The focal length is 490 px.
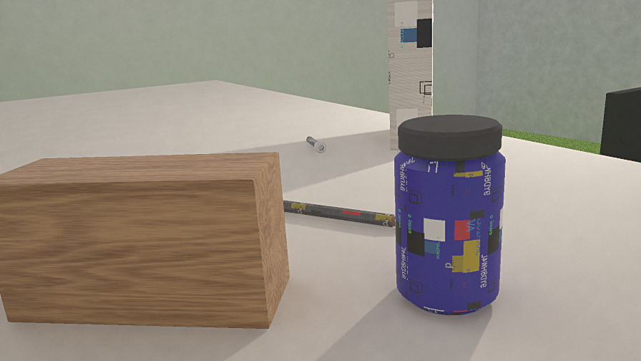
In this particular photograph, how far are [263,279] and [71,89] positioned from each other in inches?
103.05

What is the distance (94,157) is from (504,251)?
289 millimetres

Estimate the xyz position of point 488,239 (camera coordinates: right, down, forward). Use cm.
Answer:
(9.0, 3.2, 26.3)

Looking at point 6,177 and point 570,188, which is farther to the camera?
point 570,188

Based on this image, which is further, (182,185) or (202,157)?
(202,157)

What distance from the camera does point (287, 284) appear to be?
0.33m

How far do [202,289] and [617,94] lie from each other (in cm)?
244.4

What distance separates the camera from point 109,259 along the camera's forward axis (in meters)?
0.28

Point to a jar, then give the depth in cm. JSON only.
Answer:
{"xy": [449, 212], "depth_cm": 25.5}

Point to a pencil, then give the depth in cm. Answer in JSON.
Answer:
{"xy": [340, 213], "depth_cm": 42.4}

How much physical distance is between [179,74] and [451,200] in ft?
9.03

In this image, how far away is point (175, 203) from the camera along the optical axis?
260 mm

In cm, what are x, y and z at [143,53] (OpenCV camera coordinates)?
(-96.0, -68.8, 266.3)

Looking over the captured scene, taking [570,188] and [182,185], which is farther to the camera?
[570,188]

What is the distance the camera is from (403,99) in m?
0.64

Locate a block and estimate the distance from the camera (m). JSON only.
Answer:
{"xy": [144, 241], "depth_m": 0.270}

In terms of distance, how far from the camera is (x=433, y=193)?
0.26 metres

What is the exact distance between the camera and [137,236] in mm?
269

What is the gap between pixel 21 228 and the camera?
278mm

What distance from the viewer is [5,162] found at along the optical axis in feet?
2.40

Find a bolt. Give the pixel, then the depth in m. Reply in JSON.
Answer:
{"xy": [317, 145], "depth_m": 0.664}
